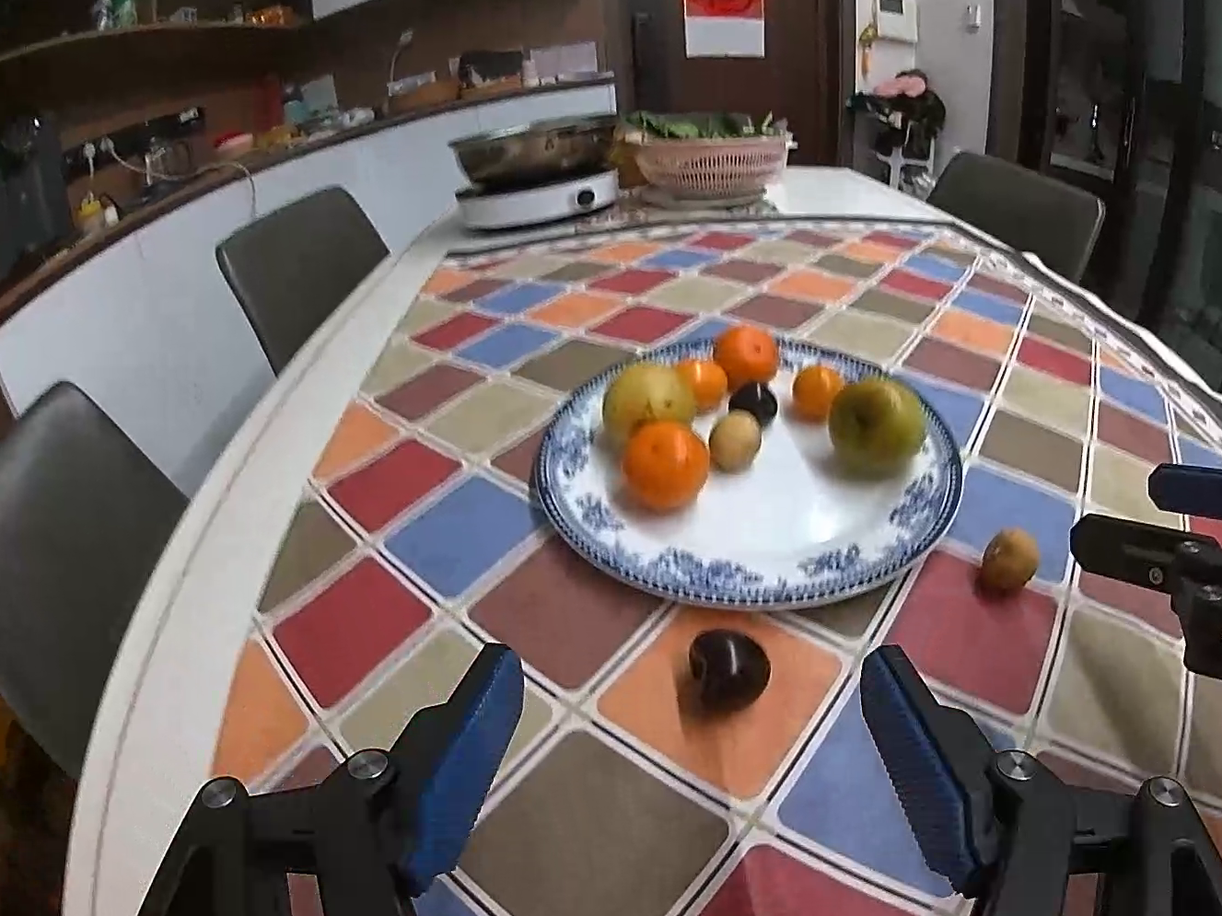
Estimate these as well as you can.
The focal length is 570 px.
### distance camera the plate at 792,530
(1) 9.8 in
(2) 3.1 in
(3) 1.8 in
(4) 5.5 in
(1) 9.8 in

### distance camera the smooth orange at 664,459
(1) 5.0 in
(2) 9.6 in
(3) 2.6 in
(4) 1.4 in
(2) 9.6 in

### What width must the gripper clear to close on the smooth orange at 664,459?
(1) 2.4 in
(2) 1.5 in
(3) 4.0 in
(2) 1.5 in

